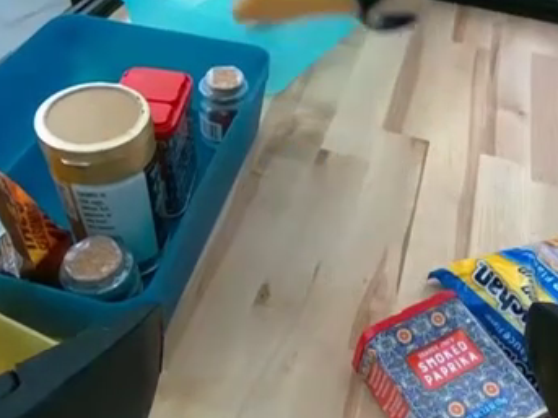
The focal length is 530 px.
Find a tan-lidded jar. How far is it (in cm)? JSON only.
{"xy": [93, 122], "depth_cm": 28.0}
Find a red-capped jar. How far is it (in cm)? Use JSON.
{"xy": [161, 85], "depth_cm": 34.8}
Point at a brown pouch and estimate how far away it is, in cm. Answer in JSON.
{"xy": [28, 243], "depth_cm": 27.6}
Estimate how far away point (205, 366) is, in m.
0.309
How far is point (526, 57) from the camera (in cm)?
56.8
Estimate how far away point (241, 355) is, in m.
0.315
